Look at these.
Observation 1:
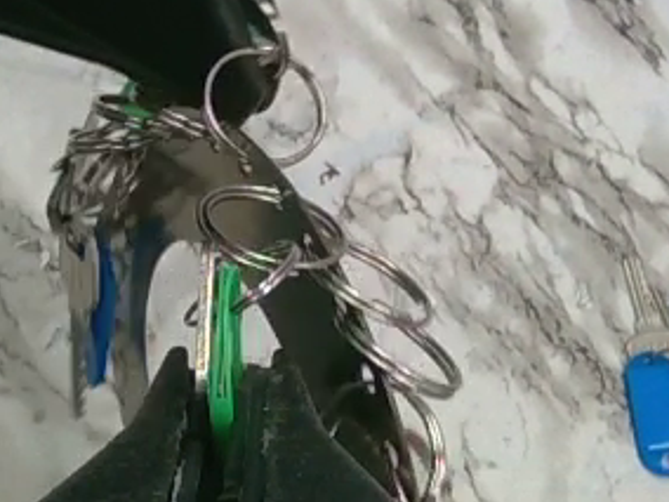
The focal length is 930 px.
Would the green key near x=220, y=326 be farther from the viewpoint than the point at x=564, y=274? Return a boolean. false
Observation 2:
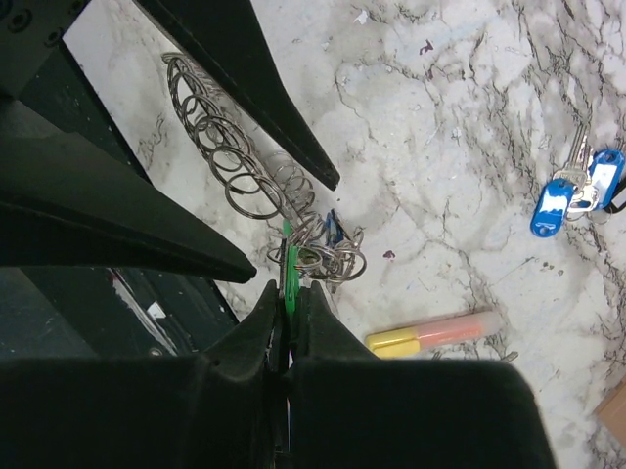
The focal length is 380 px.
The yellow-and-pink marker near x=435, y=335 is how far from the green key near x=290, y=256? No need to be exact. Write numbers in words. twenty-six centimetres
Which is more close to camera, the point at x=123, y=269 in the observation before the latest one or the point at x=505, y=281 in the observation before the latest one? the point at x=123, y=269 in the observation before the latest one
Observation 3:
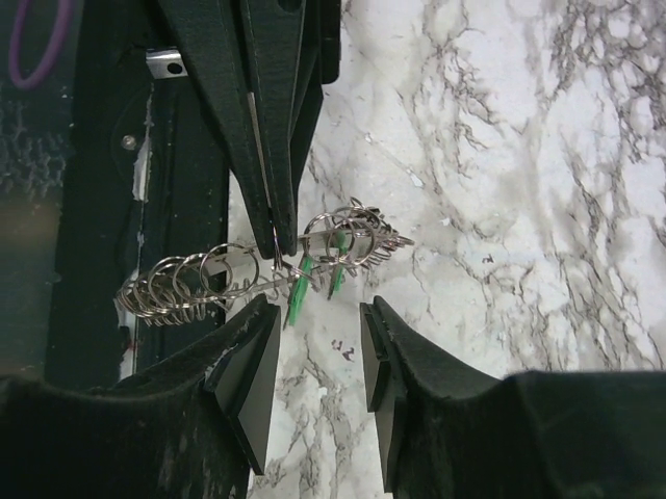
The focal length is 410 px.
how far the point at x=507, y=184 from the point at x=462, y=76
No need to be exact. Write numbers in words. eleven centimetres
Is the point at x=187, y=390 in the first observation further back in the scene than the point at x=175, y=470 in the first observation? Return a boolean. true
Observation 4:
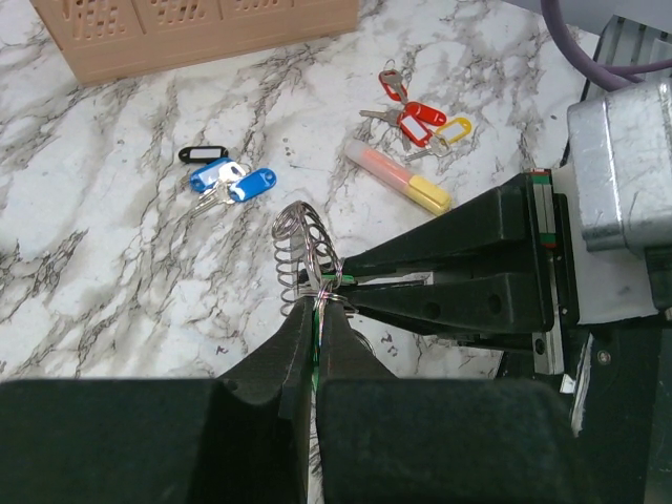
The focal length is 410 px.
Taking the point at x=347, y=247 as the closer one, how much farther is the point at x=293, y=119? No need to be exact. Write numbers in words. six centimetres
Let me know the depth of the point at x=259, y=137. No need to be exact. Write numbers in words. forty-three centimetres
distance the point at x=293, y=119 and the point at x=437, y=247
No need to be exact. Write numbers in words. thirty-two centimetres
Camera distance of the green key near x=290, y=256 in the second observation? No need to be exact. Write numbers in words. twelve centimetres
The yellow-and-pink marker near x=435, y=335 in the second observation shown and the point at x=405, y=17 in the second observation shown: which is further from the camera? the yellow-and-pink marker near x=435, y=335 in the second observation shown
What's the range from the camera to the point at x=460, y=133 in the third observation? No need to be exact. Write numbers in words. thirty-five centimetres
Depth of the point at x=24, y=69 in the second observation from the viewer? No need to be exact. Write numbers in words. ten centimetres
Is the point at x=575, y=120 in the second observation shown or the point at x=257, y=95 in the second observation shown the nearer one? the point at x=257, y=95 in the second observation shown
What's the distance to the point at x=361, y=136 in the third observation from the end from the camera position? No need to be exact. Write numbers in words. twenty-seven centimetres
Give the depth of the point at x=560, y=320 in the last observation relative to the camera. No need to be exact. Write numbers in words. fifteen centimetres
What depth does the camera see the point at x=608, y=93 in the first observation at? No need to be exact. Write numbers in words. forty-one centimetres
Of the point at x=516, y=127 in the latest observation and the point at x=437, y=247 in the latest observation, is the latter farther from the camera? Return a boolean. false
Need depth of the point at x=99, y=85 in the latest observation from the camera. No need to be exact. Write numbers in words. forty-five centimetres
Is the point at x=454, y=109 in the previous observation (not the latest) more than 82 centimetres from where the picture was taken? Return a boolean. false
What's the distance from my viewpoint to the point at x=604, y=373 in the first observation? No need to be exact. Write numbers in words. thirty-seven centimetres
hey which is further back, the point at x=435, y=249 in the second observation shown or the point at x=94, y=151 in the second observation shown the point at x=435, y=249 in the second observation shown
